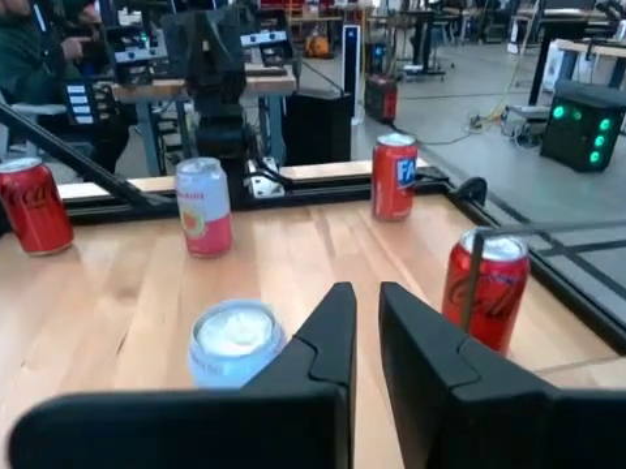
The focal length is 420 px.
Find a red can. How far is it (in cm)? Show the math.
Location: (24, 181)
Endpoints: (14, 160), (53, 251)
Span in the image = √((53 − 14)² + (251 − 160)²) = 99 px
Real span ≈ 12.6 cm
Depth = focal length × real span ÷ span in the image = 420 × 12.6 ÷ 99 = 53.5 cm
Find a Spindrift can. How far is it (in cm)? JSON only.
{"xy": [238, 340], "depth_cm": 25.5}
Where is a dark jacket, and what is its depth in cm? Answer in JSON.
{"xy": [5, 38], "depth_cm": 174.6}
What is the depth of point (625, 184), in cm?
283.5
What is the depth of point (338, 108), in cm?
284.4
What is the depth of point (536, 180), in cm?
291.2
